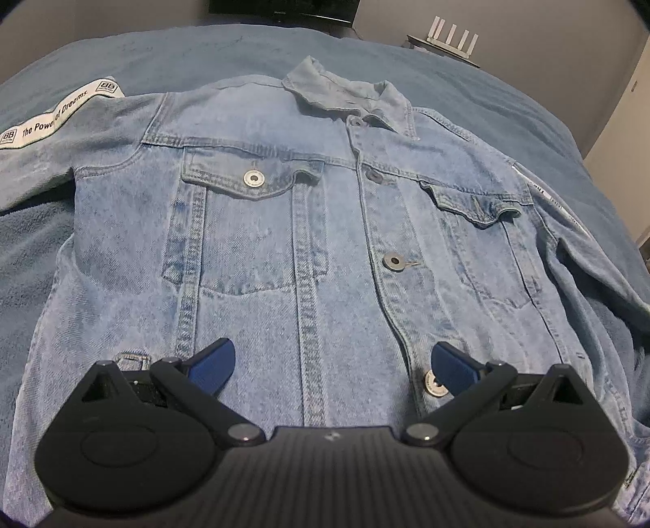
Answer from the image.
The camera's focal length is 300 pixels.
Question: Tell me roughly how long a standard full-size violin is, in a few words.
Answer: About 60 cm long

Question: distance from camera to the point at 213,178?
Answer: 235 mm

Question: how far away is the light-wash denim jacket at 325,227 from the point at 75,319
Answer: 198 mm

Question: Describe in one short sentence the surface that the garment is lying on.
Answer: It is lying on a soft blue-grey blanket or cover, apparently on a bed.

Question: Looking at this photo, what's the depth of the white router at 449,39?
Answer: 1221 mm

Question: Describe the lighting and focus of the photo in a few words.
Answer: Soft indoor light, mostly in focus

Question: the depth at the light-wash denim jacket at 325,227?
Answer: 241 mm

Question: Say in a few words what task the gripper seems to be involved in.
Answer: Handling or folding a denim jacket

